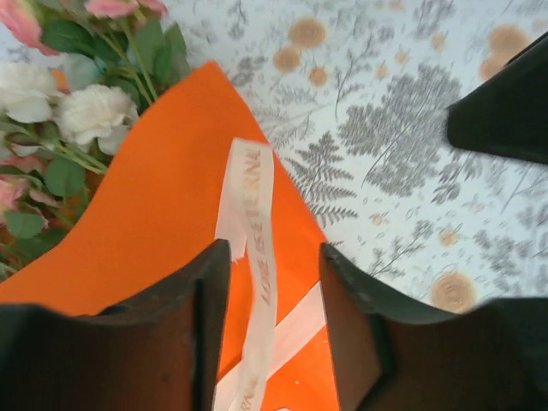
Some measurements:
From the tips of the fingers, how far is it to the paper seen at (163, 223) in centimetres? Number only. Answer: 14.1
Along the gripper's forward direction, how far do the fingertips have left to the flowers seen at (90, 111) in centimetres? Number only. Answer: 14.4
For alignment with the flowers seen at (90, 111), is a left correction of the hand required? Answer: Yes
